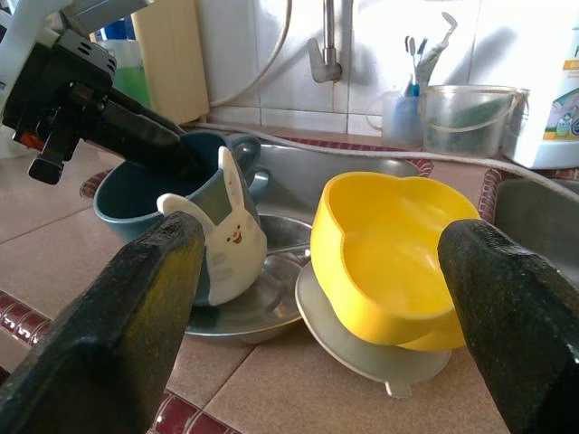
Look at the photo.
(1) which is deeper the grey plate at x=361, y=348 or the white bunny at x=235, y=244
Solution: The white bunny, I'd say.
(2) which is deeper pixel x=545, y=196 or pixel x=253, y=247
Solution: Pixel x=545, y=196, I'd say.
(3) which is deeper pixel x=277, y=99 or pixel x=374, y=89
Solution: Pixel x=277, y=99, I'd say.
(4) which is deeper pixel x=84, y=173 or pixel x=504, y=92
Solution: Pixel x=84, y=173, I'd say.
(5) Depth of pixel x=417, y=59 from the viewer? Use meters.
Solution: Close to 0.49 meters.
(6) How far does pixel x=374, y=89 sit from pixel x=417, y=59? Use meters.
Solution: The distance is about 0.12 meters.
